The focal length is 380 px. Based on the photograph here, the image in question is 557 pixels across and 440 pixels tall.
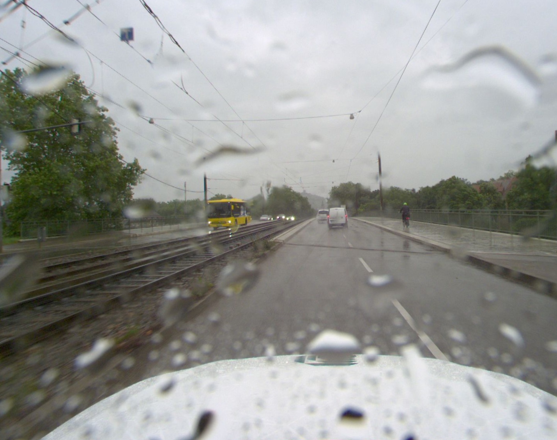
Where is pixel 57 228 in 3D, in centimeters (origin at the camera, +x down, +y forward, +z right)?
(63, 3164, -1697)

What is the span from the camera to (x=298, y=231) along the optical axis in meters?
28.4

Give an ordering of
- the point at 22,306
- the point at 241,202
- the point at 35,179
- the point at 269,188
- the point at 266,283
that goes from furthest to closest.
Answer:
the point at 269,188 → the point at 241,202 → the point at 35,179 → the point at 266,283 → the point at 22,306

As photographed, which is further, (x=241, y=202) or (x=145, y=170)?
(x=241, y=202)

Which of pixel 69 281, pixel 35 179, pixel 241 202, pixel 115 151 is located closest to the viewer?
pixel 69 281

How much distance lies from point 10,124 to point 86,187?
24.3ft

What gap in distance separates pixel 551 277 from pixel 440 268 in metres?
2.78

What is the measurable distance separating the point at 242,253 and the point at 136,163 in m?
25.9

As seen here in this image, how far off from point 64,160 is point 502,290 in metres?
32.3

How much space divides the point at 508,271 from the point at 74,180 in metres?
30.1

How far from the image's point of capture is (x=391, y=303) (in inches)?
245

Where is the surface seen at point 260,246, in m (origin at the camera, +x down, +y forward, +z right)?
(0.98, 14.54, -0.61)

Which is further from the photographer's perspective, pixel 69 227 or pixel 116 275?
pixel 69 227

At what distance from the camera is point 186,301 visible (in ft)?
21.3

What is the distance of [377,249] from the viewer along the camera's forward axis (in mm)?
15297

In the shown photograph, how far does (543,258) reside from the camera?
980 cm

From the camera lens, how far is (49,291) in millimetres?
8350

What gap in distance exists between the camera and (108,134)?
33.8m

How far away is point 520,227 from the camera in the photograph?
1644 cm

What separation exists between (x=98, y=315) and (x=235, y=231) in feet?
90.0

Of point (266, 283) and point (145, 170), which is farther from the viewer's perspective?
point (145, 170)

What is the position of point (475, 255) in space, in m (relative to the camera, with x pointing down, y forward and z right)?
(1.07, 10.98, 6.05)

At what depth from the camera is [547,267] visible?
8.45 metres
